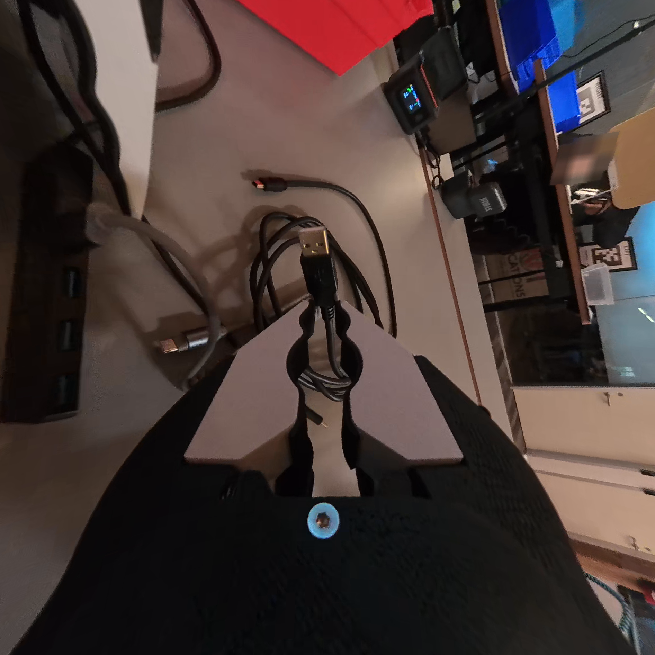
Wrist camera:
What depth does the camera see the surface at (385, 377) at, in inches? 3.4 in.
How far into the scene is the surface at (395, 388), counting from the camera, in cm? 8.3 cm.
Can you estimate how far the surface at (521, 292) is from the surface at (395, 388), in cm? 412.2 cm.
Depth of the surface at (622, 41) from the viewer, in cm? 102.1 cm.
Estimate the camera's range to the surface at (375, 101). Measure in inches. 14.9 in.
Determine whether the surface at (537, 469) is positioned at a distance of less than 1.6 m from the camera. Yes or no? No.
